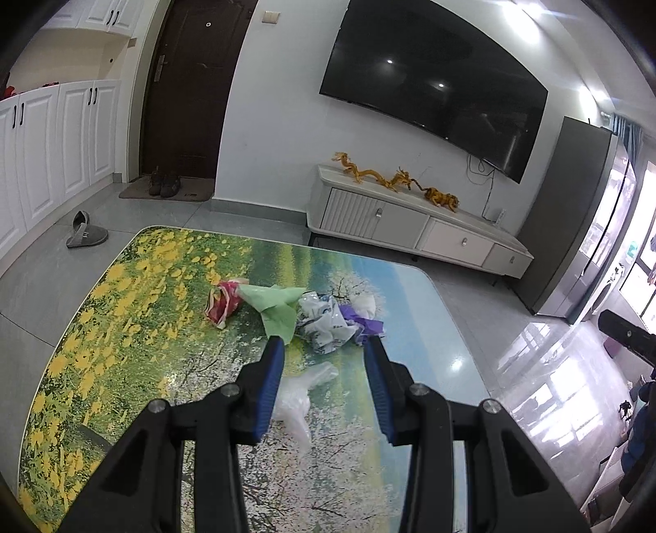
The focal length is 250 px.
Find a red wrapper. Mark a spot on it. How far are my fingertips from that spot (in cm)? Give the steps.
Where the fingertips would meet: pixel (323, 341), depth ≈ 13.1 cm
Red wrapper: pixel (223, 303), depth ≈ 27.5 cm
Ahead = object depth - fingertip depth = 27.5 - 13.1 = 14.4 cm
Right of the fingertips ≈ -11.7 cm
Down from the fingertips ≈ -0.3 cm
Straight-line distance = √(ahead² + right² + down²) = √(14.4² + (-11.7)² + (-0.3)²) = 18.6 cm
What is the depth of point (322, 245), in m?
1.442
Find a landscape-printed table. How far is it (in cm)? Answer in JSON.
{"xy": [122, 328], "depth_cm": 22.4}
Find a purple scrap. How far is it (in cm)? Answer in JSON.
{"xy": [364, 323], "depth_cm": 29.8}
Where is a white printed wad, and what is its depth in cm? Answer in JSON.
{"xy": [325, 325], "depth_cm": 27.0}
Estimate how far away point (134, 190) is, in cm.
144.1
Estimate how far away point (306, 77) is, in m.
1.037
